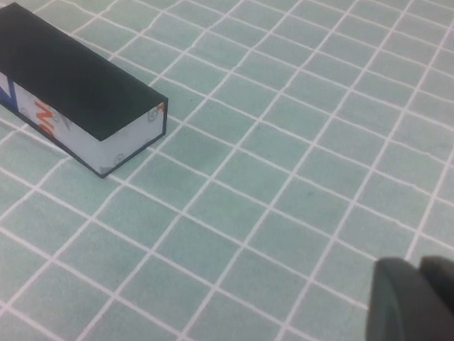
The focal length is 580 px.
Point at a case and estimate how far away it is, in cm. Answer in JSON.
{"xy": [59, 95], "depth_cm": 41.8}
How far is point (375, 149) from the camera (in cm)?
46.7
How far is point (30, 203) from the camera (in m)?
0.398
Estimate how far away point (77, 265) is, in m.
0.369
